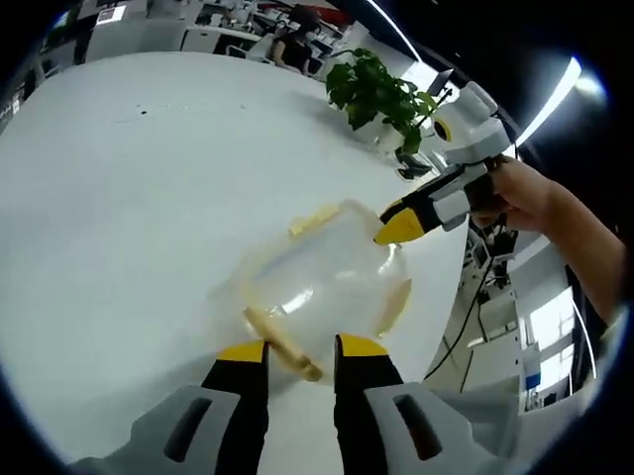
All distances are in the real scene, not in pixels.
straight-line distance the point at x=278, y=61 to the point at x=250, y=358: 215.9cm
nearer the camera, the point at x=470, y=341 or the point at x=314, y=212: the point at x=314, y=212
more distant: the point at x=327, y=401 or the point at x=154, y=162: the point at x=154, y=162
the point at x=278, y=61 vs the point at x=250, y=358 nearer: the point at x=250, y=358
